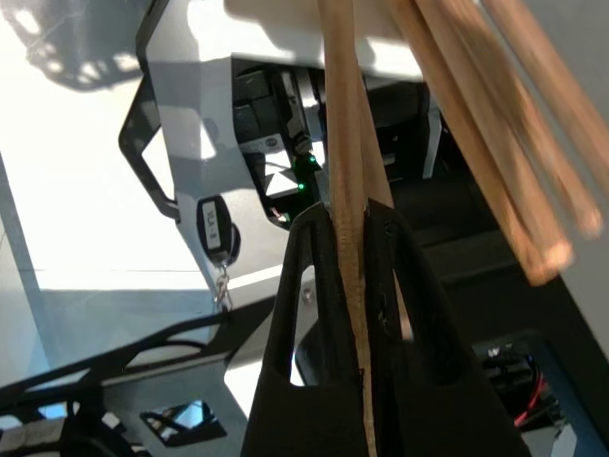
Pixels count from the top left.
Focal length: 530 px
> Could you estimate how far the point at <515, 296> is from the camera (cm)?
34.8 cm
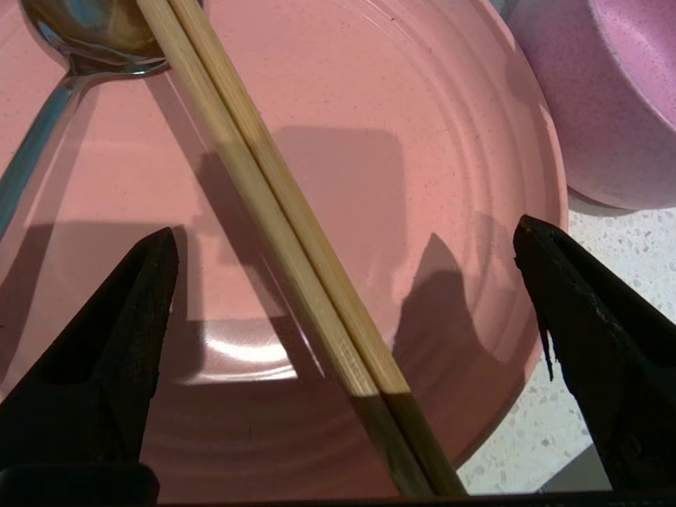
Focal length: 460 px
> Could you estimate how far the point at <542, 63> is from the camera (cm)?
16.7 cm
